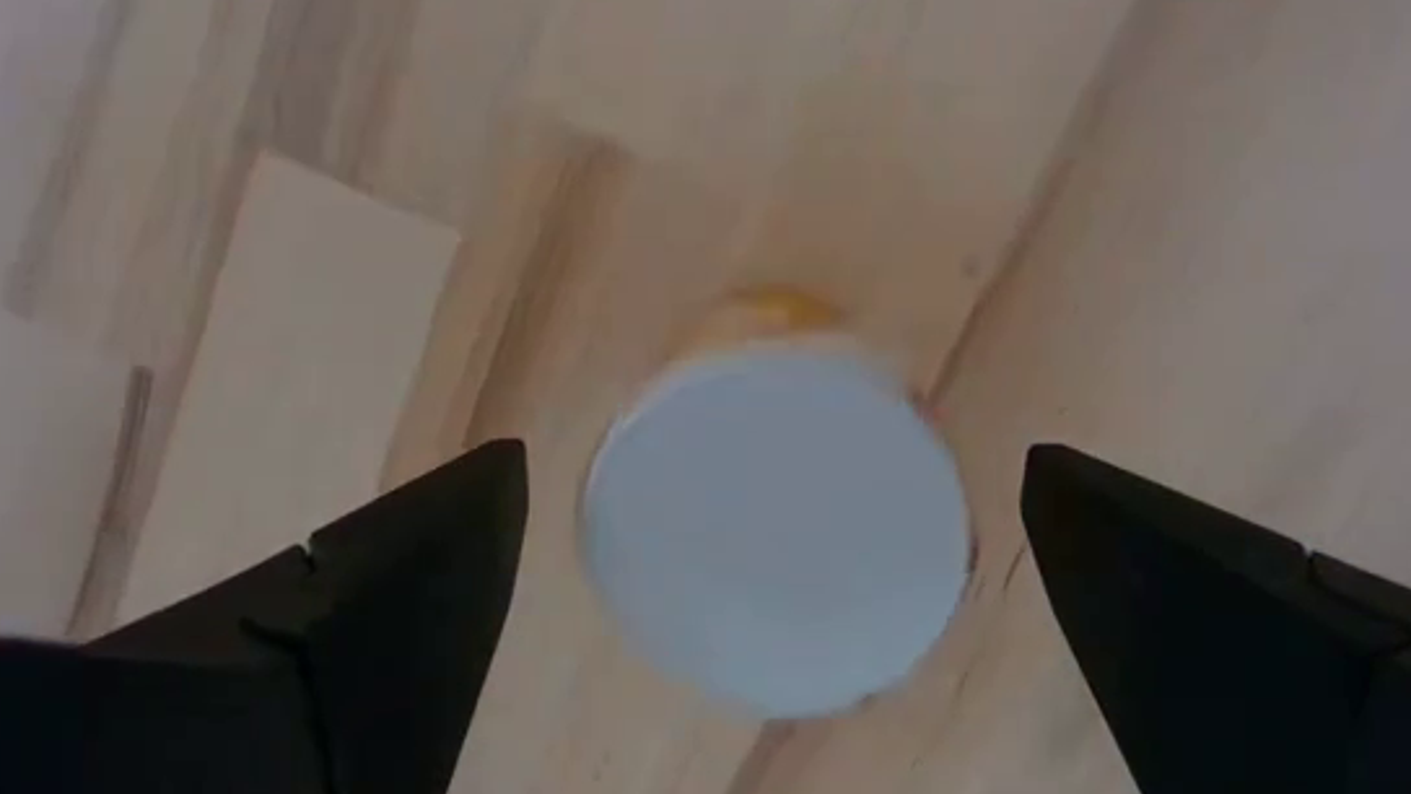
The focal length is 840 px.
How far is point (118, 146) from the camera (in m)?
0.155
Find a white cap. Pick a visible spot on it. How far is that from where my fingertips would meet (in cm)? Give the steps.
Where the fingertips would meet: pixel (789, 487), depth ≈ 11.0 cm
White cap: pixel (776, 525), depth ≈ 9.5 cm
Forward = object depth - fingertip depth = 9.5 - 11.0 = -1.5 cm
Right of the fingertips ≈ -0.3 cm
Down from the fingertips ≈ 0.2 cm
Distance = sqrt(forward^2 + right^2 + down^2) = sqrt((-1.5)^2 + (-0.3)^2 + 0.2^2) = 1.5 cm
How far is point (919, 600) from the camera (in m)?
0.096
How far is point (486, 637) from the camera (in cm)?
9.5
